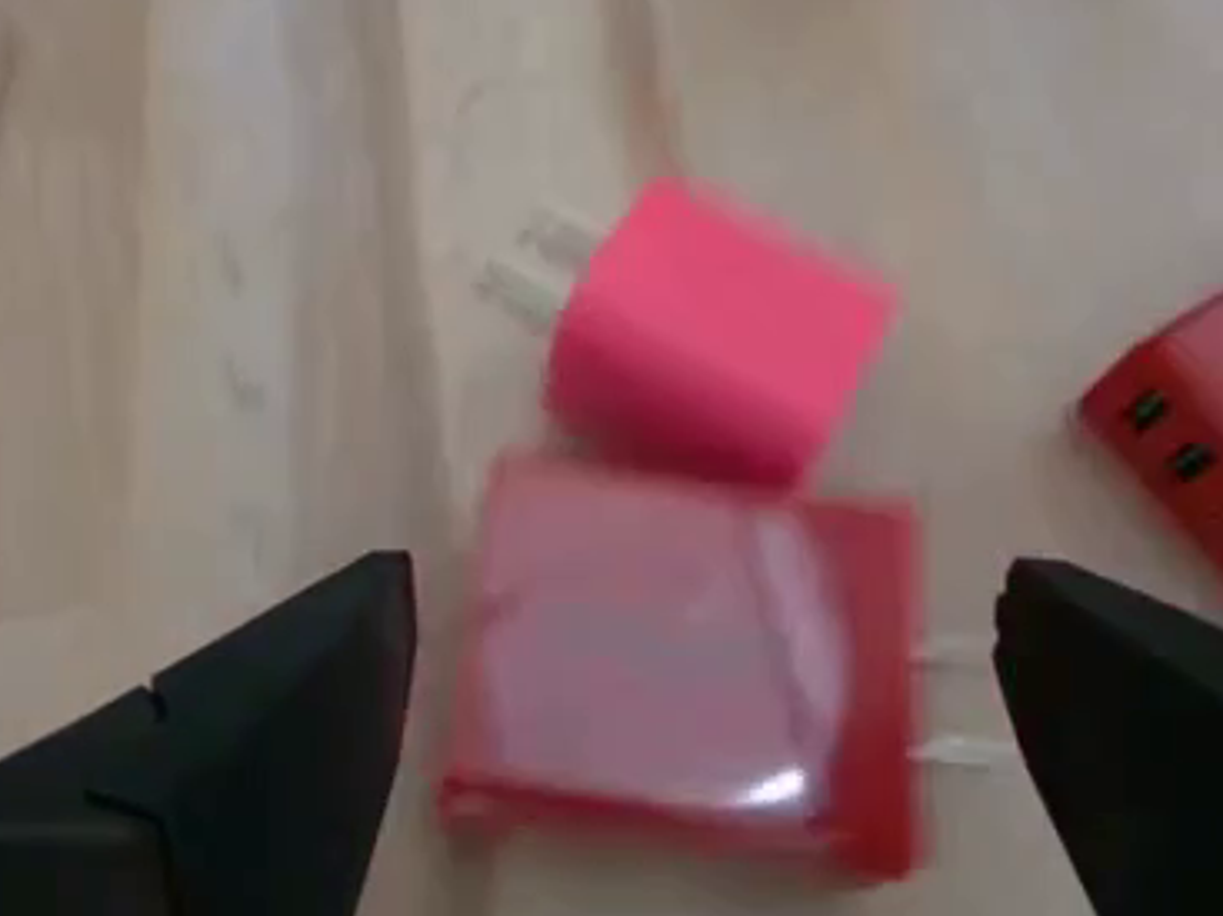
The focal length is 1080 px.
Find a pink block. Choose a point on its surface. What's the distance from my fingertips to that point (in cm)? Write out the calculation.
Where the fingertips would meet: pixel (698, 595), depth ≈ 10.9 cm
Pink block: pixel (721, 341), depth ≈ 13.3 cm
Forward = object depth − fingertip depth = 13.3 − 10.9 = 2.4 cm
Right of the fingertips ≈ 0.5 cm
Down from the fingertips ≈ -2.7 cm
Total distance = √(forward² + right² + down²) = √(2.4² + 0.5² + (-2.7)²) = 3.6 cm
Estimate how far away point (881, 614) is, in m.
0.12
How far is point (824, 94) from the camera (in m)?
0.19
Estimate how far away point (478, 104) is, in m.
0.18
